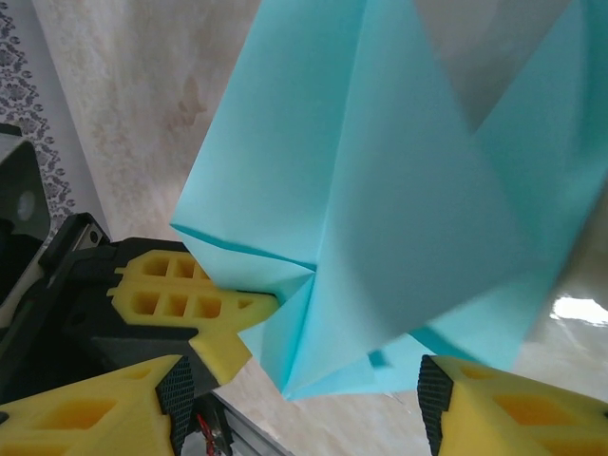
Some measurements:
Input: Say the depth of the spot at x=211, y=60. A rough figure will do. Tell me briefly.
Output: Maybe 22 centimetres.
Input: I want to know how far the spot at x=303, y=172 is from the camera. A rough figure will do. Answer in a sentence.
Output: The depth is 12 centimetres.
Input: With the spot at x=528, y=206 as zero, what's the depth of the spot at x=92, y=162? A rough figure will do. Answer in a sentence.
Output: The spot at x=92, y=162 sits 53 centimetres further back.
